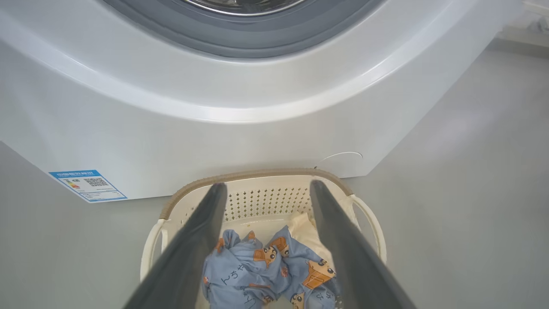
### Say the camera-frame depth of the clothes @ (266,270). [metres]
0.306 m.

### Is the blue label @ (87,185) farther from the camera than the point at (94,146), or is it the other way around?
The blue label @ (87,185).

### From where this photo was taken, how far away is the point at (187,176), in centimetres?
36.9 cm.

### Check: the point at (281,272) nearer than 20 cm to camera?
No.

